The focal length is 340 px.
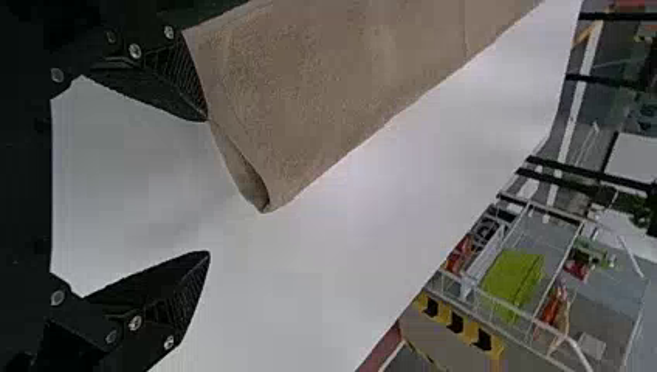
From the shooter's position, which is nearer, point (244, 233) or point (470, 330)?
point (244, 233)

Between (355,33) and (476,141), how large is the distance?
41.5cm

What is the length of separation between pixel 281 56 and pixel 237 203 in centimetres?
13.6

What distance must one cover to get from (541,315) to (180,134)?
1792 mm

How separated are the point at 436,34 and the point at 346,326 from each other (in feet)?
1.448

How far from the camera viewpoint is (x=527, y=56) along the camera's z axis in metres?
0.708

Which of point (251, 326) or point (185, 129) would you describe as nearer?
point (185, 129)

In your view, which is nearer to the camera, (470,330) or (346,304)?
(346,304)

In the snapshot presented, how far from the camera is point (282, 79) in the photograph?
0.977ft

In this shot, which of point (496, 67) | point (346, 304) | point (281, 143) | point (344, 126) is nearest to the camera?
point (281, 143)

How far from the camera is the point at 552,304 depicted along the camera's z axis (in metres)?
1.542

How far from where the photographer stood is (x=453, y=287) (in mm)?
2261

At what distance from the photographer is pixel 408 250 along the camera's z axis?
0.596 metres

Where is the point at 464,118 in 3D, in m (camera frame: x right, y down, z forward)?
(0.228, -0.115, 0.585)

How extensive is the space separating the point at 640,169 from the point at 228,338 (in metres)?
12.338

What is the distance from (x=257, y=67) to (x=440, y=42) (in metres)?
0.285

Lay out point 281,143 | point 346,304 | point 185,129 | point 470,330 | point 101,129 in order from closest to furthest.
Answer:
1. point 101,129
2. point 185,129
3. point 281,143
4. point 346,304
5. point 470,330

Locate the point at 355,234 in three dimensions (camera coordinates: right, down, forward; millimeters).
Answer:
(30, 69, 460)

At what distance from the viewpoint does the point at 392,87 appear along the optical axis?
40.5 centimetres

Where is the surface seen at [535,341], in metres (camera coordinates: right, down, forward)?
(0.952, 0.742, 1.574)

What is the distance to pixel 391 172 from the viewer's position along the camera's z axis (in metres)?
0.475

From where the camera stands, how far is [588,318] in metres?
2.104

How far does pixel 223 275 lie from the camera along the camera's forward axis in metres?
0.322
